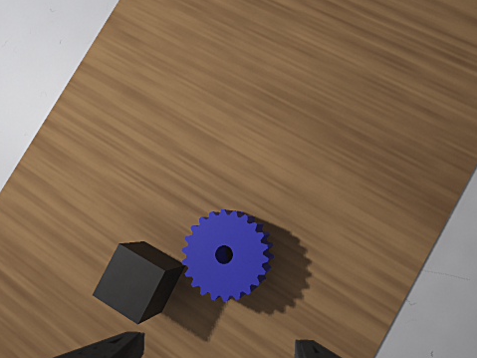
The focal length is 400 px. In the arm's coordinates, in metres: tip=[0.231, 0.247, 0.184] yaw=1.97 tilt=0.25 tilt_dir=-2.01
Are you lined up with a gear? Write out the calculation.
Gear: pixel (215, 259)
Going straight down, the gripper lands at: (278, 281)
Gap right in the picture ≈ -0.032 m
Gap up in the picture ≈ 0.012 m
Picture right, in the arm's axes = (cos(yaw), sin(yaw)) = (cos(1.97), sin(1.97)) = (-0.389, 0.921)
Picture up, in the arm's axes = (-sin(yaw), cos(yaw)) = (-0.921, -0.389)
Move = gap right · picture right + gap up · picture up = -0.032 · (-0.389, 0.921) + 0.012 · (-0.921, -0.389) = (0.001, -0.034) m
New position = tip + move = (0.231, 0.247) + (0.001, -0.034) = (0.232, 0.213) m
Distance to move = √(0.001² + (-0.034)²) = 0.034 m
Lined up (within 0.02 m)? 0.034 ≥ 0.02, so no
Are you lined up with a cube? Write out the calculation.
Cube: pixel (138, 280)
Going straight down, the gripper lands at: (278, 281)
Gap right in the picture ≈ -0.069 m
Gap up in the picture ≈ 0.000 m
Picture right, in the arm's axes = (cos(yaw), sin(yaw)) = (cos(1.97), sin(1.97)) = (-0.389, 0.921)
Picture up, in the arm's axes = (-sin(yaw), cos(yaw)) = (-0.921, -0.389)
Move = gap right · picture right + gap up · picture up = -0.069 · (-0.389, 0.921) + 0.000 · (-0.921, -0.389) = (0.027, -0.064) m
New position = tip + move = (0.231, 0.247) + (0.027, -0.064) = (0.258, 0.183) m
Distance to move = √(0.027² + (-0.064)²) = 0.069 m
Lined up (within 0.02 m)? 0.069 ≥ 0.02, so no
